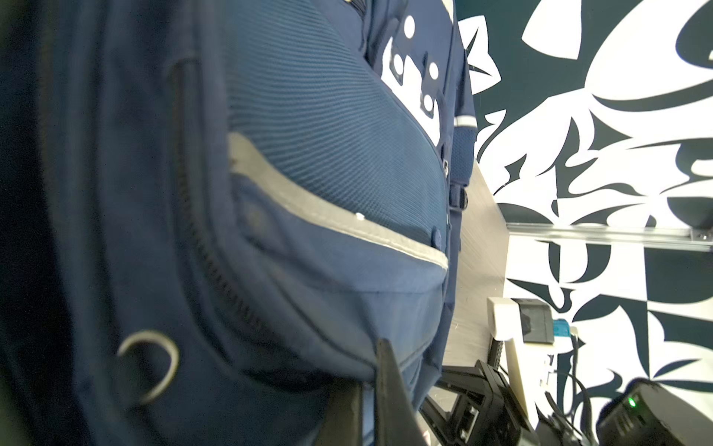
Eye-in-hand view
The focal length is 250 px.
(1) Who's farther from the camera here, the spot at pixel 492,262 or the spot at pixel 322,92?
A. the spot at pixel 492,262
B. the spot at pixel 322,92
Solution: A
(2) I wonder if the spot at pixel 292,95 is further away from the camera than the spot at pixel 645,431.
A. Yes
B. No
Solution: B
(3) How far does the spot at pixel 481,177 lie from the point of view of this shot?
A. 2731 mm
B. 1264 mm
C. 585 mm
D. 271 mm
Solution: C
(4) How far is the spot at pixel 322,92 away from the spot at pixel 573,105?
A. 517 mm
B. 838 mm
C. 1357 mm
Solution: A
(5) Say the depth of the spot at pixel 573,105.
A. 150 mm
B. 212 mm
C. 299 mm
D. 424 mm
Solution: D
(6) Measure how far the spot at pixel 481,177 and the spot at pixel 492,262 are from each other.
A. 216 mm
B. 349 mm
C. 134 mm
D. 83 mm
Solution: A
(7) how far away is the spot at pixel 471,387 from the spot at pixel 292,95
A. 252 mm
B. 142 mm
Solution: A
(8) Say the depth of the spot at pixel 471,387.
A. 910 mm
B. 218 mm
C. 445 mm
Solution: B
